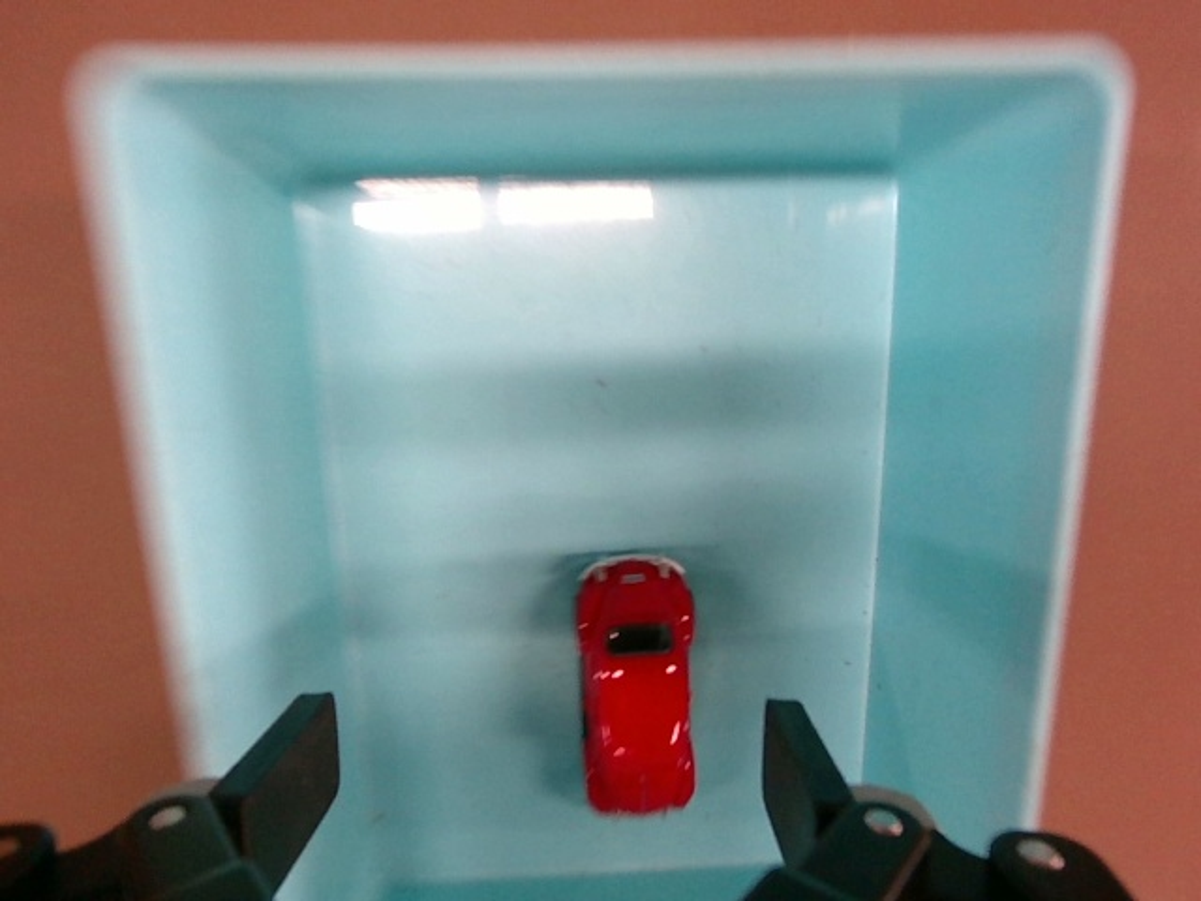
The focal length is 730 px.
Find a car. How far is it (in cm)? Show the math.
Location: (635, 610)
Edge pixels: (634, 554), (637, 813)
Apparent size = √((637 - 634)² + (813 - 554)²) = 259 px
Real size ≈ 10.1 cm
Depth = focal length · real size / apparent size = 730 · 10.1 / 259 = 28.5 cm
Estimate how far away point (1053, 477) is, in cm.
20.0
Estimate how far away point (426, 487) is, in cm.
28.8
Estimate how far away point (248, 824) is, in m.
0.114
